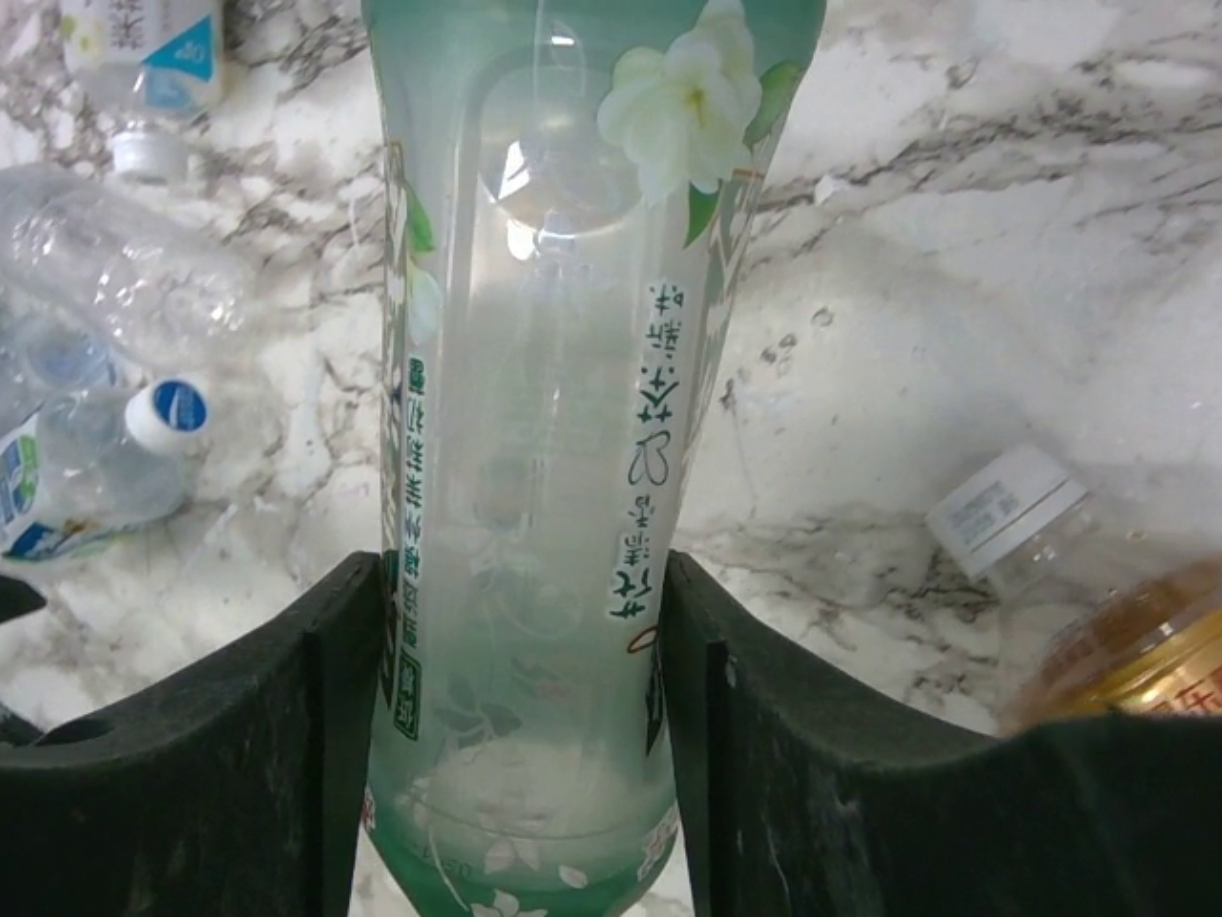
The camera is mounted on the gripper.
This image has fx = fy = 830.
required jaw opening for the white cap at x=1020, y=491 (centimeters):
1.7
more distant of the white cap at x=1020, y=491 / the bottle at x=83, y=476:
bottle
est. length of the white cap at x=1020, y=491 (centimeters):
3.0
